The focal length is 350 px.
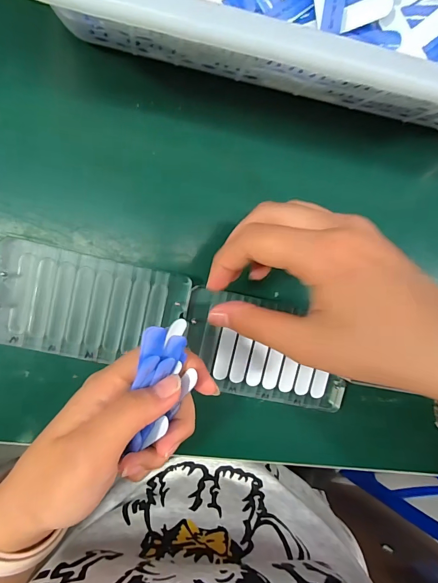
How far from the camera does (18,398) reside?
218 millimetres

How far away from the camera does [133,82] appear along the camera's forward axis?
23.0 centimetres

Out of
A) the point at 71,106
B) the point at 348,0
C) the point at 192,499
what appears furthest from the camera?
the point at 192,499

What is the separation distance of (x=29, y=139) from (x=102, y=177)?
0.167 feet

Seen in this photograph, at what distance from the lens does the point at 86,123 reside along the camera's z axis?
0.748 ft

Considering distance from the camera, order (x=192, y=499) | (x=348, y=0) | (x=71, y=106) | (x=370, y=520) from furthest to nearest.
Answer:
(x=370, y=520), (x=192, y=499), (x=71, y=106), (x=348, y=0)

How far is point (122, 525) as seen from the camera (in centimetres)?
22.5

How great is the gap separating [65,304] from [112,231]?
0.06 metres

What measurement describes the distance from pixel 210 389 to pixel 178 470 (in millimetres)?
137

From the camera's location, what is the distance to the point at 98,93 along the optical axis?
0.23m

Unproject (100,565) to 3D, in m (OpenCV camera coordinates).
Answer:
(-0.068, 0.159, 0.179)

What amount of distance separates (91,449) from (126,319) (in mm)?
95

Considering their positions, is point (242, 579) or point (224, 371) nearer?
point (242, 579)

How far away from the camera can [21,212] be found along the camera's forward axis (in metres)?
0.22

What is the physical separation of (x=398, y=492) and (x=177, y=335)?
940 mm

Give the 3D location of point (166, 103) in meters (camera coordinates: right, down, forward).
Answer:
(-0.036, -0.119, 0.234)

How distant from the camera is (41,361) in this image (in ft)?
0.73

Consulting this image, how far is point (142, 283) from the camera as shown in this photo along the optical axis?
0.23 metres

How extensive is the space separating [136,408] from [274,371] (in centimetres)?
11.9

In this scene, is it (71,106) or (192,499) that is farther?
(192,499)

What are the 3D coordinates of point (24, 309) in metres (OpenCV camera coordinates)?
(-0.126, 0.012, 0.210)

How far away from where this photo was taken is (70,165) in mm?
228

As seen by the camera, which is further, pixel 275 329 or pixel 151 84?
pixel 151 84
